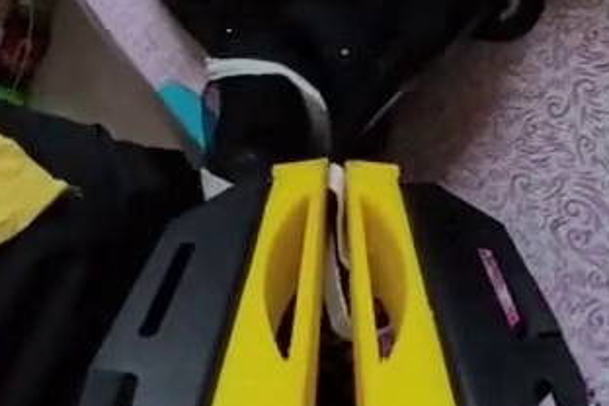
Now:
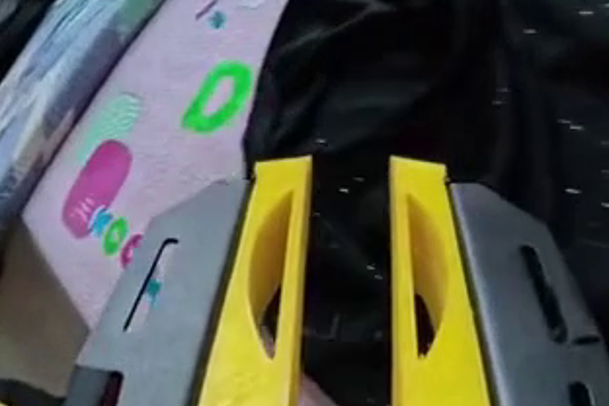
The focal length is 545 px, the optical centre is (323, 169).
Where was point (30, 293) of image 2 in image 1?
[80, 55]
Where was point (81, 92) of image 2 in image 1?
out of view
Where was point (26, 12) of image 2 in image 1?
out of view
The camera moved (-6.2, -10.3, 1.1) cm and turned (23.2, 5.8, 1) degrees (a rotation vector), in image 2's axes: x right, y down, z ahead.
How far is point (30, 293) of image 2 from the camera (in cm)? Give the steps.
In image 1: (80, 55)
Lens distortion: too large to triangulate
Depth ≈ 218.1 cm
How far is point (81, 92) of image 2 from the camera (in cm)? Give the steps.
In image 1: out of view, so can't triangulate
Depth ≈ 73.4 cm
